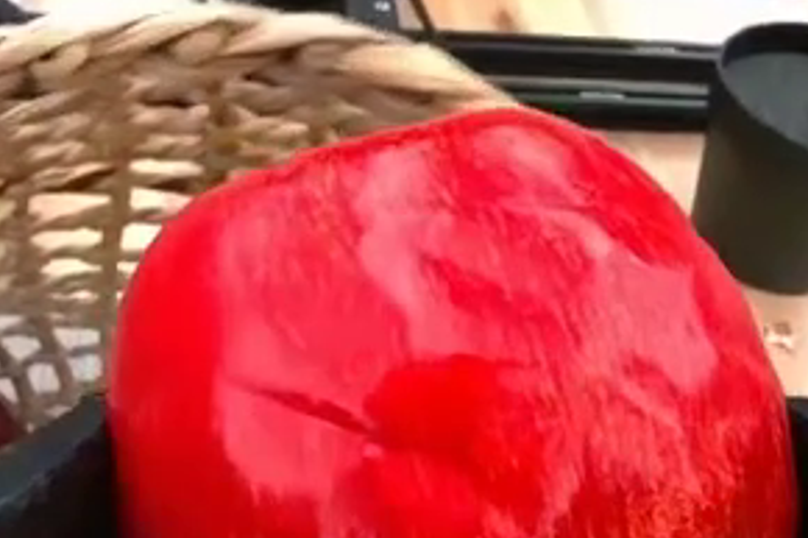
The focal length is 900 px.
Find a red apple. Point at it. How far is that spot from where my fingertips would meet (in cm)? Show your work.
Where the fingertips would meet: at (465, 430), depth: about 10.9 cm
Red apple: at (452, 461), depth: about 8.0 cm
Forward = object depth - fingertip depth = 8.0 - 10.9 = -2.9 cm
Right of the fingertips: about -0.4 cm
Down from the fingertips: about -0.2 cm
Straight-line distance = sqrt(forward^2 + right^2 + down^2) = sqrt((-2.9)^2 + (-0.4)^2 + (-0.2)^2) = 2.9 cm
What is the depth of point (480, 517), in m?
0.079
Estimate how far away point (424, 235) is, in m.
0.088
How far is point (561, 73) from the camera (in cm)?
57.5
